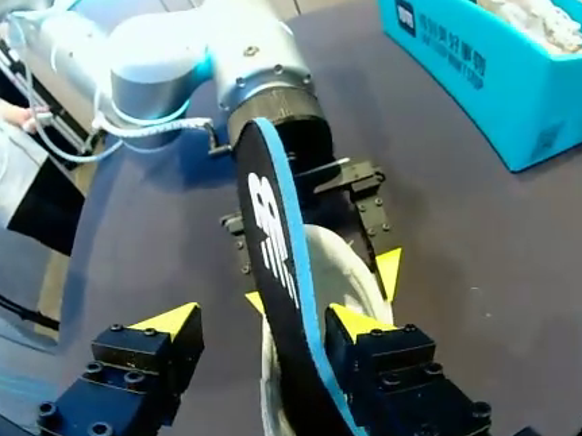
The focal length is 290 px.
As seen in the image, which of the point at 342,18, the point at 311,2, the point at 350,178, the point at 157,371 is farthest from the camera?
the point at 311,2

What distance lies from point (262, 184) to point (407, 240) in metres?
0.17

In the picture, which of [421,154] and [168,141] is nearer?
[421,154]

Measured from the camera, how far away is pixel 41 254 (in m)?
1.63

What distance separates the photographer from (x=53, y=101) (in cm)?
179.3

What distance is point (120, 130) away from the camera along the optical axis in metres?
0.29

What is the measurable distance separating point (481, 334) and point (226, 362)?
224mm

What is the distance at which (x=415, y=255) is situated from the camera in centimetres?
23.4

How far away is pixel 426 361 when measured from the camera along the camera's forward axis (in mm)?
74

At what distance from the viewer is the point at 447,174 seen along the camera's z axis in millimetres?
261

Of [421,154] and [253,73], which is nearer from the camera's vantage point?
[253,73]

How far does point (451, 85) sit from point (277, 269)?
1.095 ft

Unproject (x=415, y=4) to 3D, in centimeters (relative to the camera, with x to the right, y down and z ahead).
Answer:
(17.4, -27.6, 27.1)

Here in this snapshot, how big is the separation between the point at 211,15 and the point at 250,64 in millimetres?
100

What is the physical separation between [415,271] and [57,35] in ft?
1.80

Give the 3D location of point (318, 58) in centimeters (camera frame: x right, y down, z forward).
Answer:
(5.2, -27.3, 43.6)

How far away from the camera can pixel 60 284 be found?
149.6 centimetres

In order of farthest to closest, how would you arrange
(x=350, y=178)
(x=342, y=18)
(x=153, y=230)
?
1. (x=342, y=18)
2. (x=153, y=230)
3. (x=350, y=178)

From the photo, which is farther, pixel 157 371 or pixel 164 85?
pixel 164 85

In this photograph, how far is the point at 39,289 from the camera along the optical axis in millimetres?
1536

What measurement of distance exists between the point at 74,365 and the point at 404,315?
41.2 cm

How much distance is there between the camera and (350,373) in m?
0.08

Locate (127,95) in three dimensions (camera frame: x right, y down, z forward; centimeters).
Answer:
(-16.9, -12.8, 24.1)
